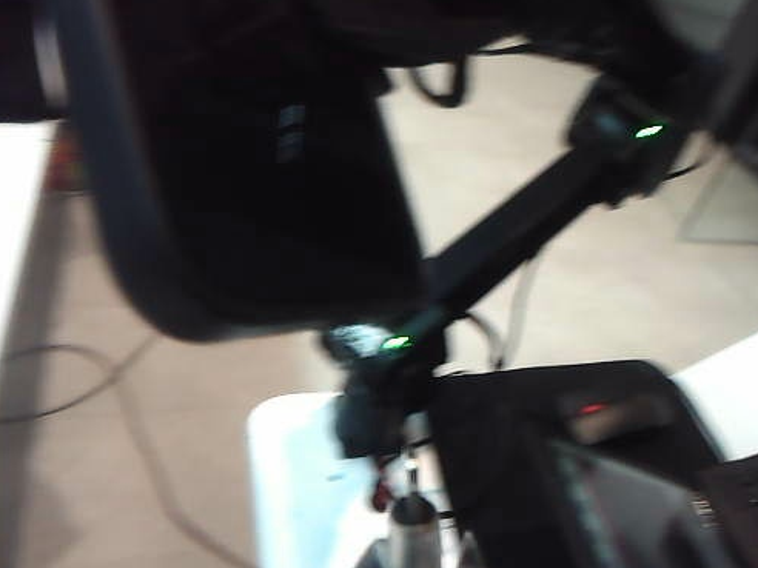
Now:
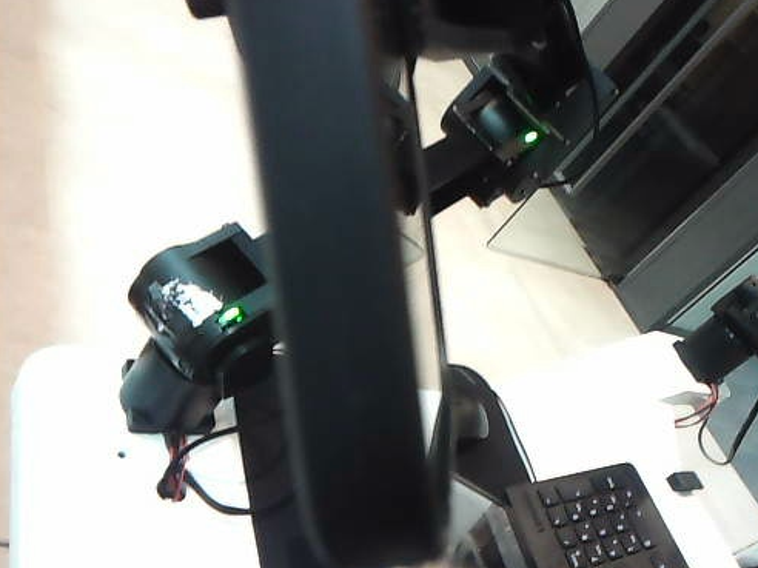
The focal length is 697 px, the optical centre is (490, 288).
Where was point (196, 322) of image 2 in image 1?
[364, 353]
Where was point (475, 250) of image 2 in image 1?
[667, 246]
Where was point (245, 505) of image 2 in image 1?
[447, 508]
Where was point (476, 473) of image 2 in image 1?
[660, 461]
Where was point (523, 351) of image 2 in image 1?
[738, 337]
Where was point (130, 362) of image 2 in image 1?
[336, 398]
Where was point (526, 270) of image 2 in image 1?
[728, 252]
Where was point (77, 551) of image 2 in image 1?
[313, 554]
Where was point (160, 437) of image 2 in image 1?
[368, 459]
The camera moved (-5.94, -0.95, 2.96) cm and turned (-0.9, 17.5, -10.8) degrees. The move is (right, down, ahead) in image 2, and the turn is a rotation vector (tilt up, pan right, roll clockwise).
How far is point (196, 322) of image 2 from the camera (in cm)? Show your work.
Match in image 1: (364, 353)
Lens distortion: small
Corrected for the turn = (364, 353) rotated by (0.9, -17.5, 10.8) degrees = (114, 300)
Shift in x = 114 - 196 = -82 px
Pixels from centre = 114 - 490 = -376 px
Depth = (focal length · move right - pixels from centre · move ahead) / shift = (697 · (-5.94) - (-376) · 2.96) / (-82) = (-4140.18 - (-1112.96)) / (-82) = -3027.22 / (-82) = 36.9 cm
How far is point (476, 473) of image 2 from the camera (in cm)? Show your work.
Match in image 1: (660, 461)
Lens distortion: small
Corrected for the turn = (660, 461) rotated by (0.9, -17.5, 10.8) degrees = (411, 454)
Shift in x = 411 - 476 = -65 px
Pixels from centre = 411 - 490 = -79 px
Depth = (focal length · move right - pixels from centre · move ahead) / shift = (697 · (-5.94) - (-79) · 2.96) / (-65) = (-4140.18 - (-233.84)) / (-65) = -3906.34 / (-65) = 60.1 cm
